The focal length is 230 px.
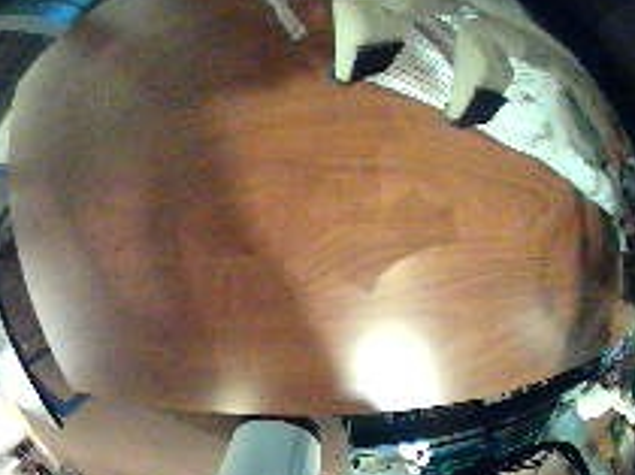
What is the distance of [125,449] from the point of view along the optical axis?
1.010 meters

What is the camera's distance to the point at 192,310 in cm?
17.2

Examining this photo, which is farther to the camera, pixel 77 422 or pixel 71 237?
pixel 77 422

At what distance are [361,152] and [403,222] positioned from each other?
0.058m

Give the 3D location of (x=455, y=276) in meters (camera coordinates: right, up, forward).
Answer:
(0.113, -0.025, 0.176)

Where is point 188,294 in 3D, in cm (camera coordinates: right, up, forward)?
(-11.1, -4.5, 17.1)

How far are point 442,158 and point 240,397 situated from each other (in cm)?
28.0

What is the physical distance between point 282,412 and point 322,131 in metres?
0.254

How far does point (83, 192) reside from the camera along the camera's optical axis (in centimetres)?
16.2

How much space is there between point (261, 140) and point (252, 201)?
0.046m

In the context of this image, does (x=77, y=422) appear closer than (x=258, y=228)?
No

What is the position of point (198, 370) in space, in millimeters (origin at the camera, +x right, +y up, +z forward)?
(-117, -128, 175)

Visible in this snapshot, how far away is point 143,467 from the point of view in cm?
102.9

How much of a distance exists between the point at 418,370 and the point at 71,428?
382.0 cm

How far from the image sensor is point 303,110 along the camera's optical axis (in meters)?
0.166

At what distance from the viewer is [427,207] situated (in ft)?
0.565

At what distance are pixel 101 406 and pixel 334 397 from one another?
237.6 centimetres

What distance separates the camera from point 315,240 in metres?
0.172

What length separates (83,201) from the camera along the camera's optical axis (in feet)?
0.534

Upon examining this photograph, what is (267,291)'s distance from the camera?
17.3 centimetres
